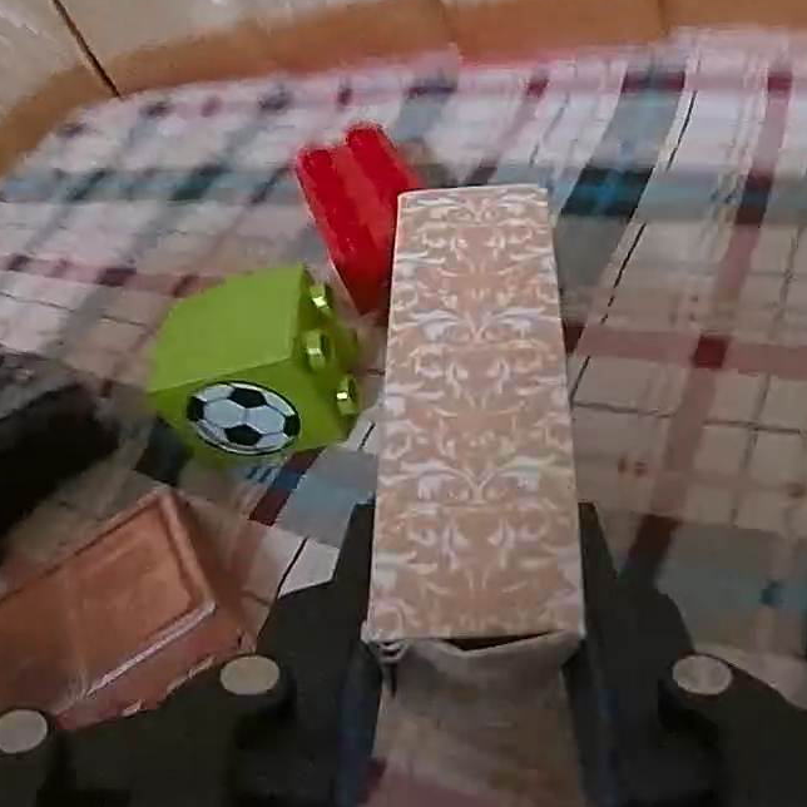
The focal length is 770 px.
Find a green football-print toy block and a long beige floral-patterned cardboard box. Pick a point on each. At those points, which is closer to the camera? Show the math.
Green football-print toy block: pixel (252, 362), depth ~ 16.0 cm
Long beige floral-patterned cardboard box: pixel (474, 493), depth ~ 9.5 cm
Depths: 9.5 < 16.0
Answer: long beige floral-patterned cardboard box
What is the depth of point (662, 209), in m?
0.200
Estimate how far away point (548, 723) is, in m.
0.118
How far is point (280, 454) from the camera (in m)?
0.180
